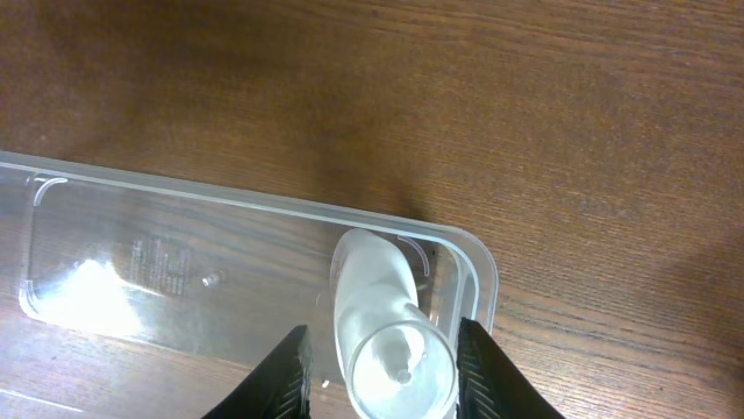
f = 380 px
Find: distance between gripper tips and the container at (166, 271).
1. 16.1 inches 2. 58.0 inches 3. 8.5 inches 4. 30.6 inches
3
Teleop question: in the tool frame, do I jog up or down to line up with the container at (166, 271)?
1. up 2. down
2
